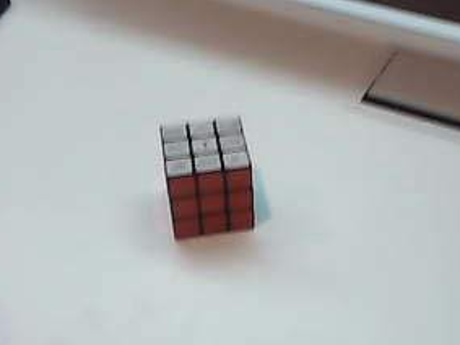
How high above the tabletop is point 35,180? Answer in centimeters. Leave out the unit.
0.0
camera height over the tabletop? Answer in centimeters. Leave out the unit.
38.1
